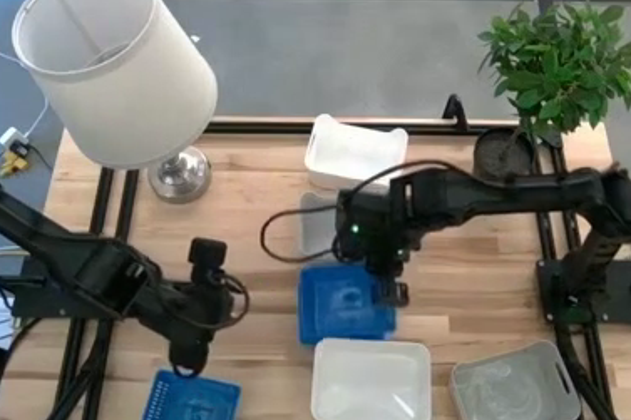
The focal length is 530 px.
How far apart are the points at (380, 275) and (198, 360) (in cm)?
29.3
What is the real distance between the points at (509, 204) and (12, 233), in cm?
60.7
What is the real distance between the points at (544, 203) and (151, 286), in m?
0.495
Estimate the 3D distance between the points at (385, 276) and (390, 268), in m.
0.017
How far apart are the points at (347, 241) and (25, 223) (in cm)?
42.3
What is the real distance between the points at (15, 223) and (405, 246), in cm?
50.7
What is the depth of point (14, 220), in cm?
64.7
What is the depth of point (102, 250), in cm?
64.6
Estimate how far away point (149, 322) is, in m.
0.654
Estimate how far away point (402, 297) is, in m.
0.784
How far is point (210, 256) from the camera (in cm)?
77.0
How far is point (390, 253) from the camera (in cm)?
78.3
